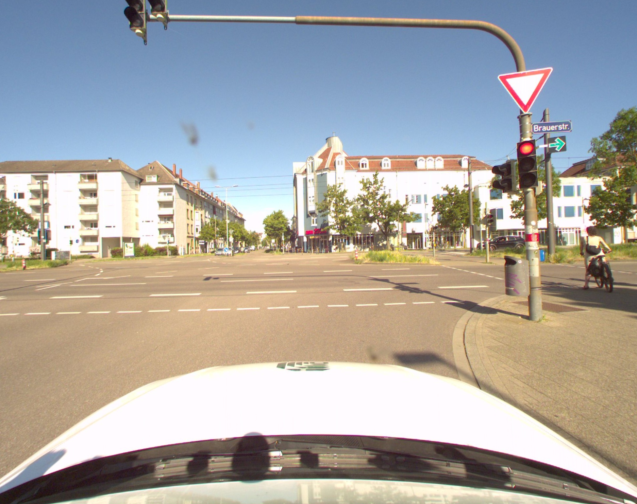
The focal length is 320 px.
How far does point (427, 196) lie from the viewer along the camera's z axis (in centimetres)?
5694

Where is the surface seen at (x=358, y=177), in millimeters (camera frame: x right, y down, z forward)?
(6853, -12857, 55579)

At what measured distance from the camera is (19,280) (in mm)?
15212

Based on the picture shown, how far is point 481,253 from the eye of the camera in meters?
26.9

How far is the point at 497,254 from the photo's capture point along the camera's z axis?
2628 cm

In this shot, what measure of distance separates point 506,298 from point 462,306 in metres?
1.61

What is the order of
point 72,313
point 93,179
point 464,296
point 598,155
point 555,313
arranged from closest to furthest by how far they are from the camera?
1. point 555,313
2. point 72,313
3. point 464,296
4. point 598,155
5. point 93,179

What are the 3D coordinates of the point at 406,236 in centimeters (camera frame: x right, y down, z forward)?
(1520, -271, 5638)

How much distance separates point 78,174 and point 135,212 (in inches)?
417

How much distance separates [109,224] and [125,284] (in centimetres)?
4894

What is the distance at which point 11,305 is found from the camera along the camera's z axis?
8153mm

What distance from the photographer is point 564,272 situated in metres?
13.8

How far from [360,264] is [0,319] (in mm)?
16104

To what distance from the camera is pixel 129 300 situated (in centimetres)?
872

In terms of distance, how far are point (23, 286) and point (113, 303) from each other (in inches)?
320

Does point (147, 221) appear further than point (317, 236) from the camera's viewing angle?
Yes

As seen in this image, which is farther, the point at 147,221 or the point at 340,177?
the point at 147,221

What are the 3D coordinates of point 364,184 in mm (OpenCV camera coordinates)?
(7289, -10706, 50853)

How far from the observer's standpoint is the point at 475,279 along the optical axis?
1176cm

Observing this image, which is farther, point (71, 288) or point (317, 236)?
point (317, 236)

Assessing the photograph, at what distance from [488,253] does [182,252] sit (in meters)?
57.6

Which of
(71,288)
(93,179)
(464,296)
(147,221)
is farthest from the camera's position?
(147,221)

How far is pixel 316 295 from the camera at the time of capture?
8987 mm
